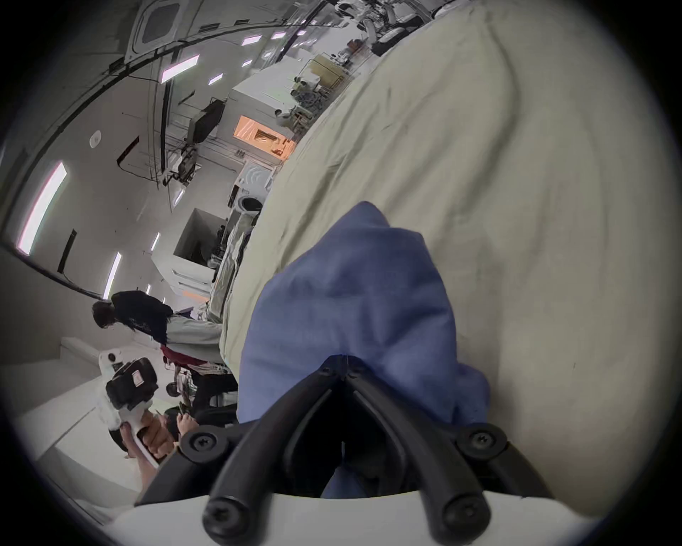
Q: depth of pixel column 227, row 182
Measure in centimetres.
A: 663.9 centimetres from the camera.
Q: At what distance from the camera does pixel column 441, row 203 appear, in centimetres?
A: Maybe 11.6 centimetres.
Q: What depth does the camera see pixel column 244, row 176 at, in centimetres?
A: I'd estimate 246.2 centimetres.
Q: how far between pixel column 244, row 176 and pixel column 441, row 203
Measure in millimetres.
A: Somewhere around 3054 millimetres.
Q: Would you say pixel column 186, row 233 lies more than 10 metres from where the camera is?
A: nope
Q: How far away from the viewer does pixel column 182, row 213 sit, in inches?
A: Around 222.9 inches.
